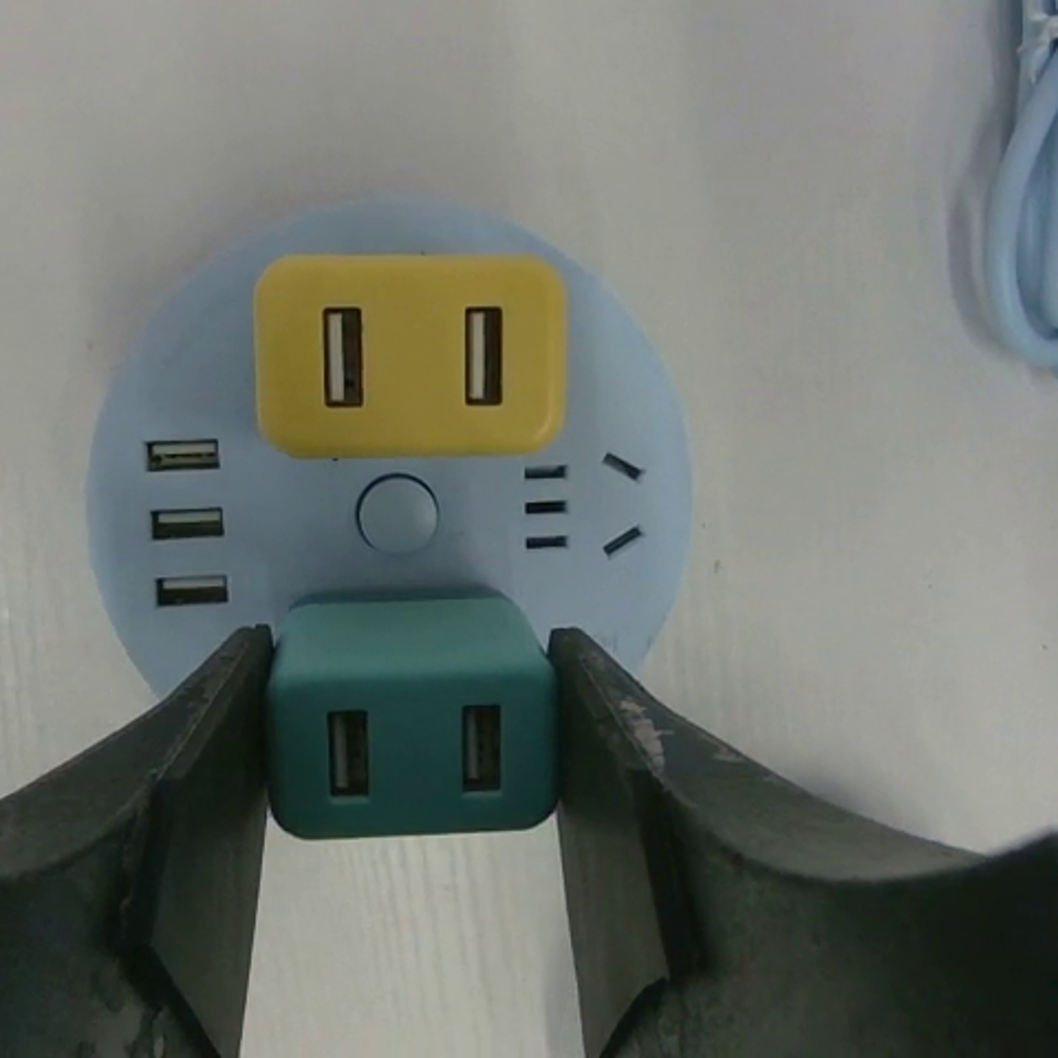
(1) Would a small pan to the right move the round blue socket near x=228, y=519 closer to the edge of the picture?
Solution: Yes.
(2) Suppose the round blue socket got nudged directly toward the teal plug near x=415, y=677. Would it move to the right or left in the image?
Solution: Right.
